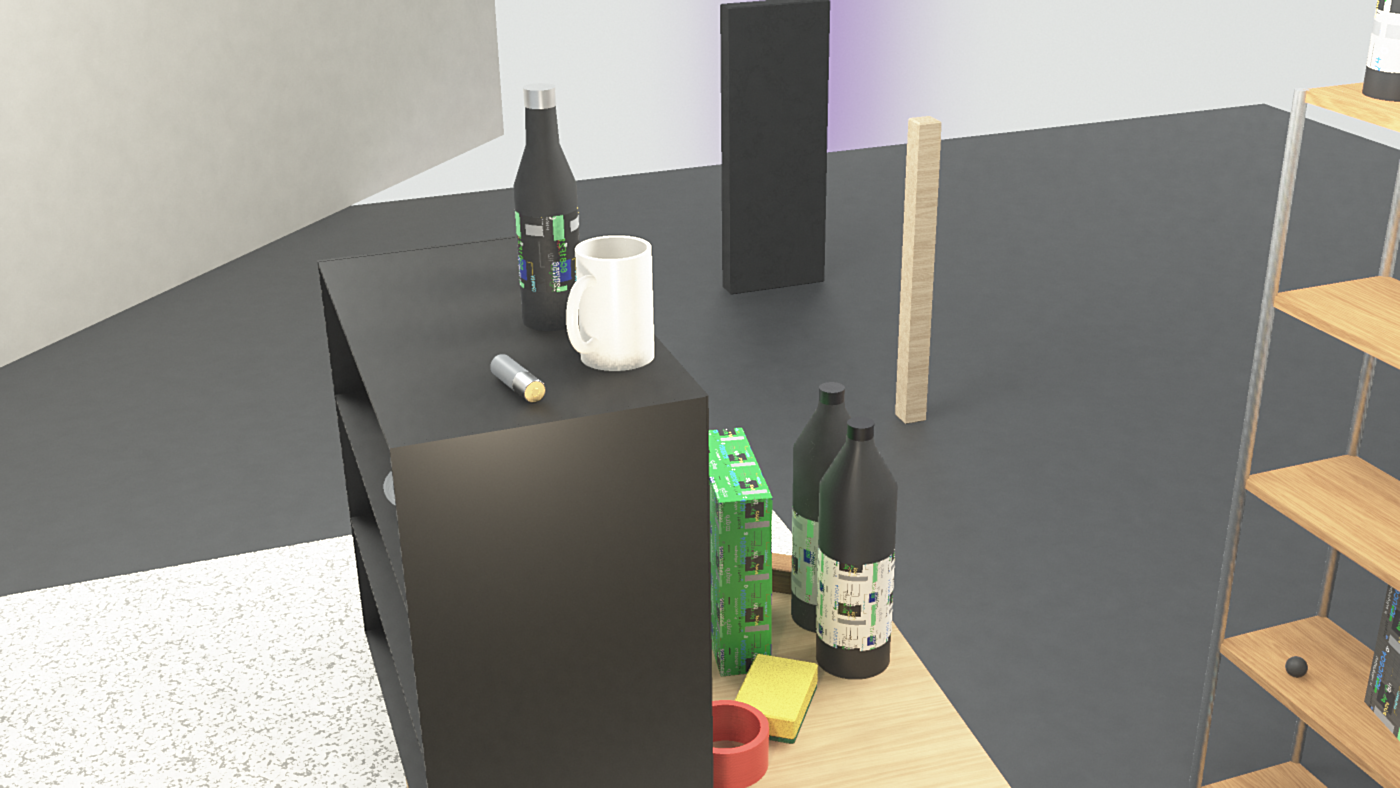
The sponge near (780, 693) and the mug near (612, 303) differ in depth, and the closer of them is the mug.
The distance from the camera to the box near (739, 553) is 1.69 meters.
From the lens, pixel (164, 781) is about 1.60 meters away.
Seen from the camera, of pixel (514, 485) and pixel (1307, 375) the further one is pixel (1307, 375).
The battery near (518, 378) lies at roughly 1.31 meters from the camera.
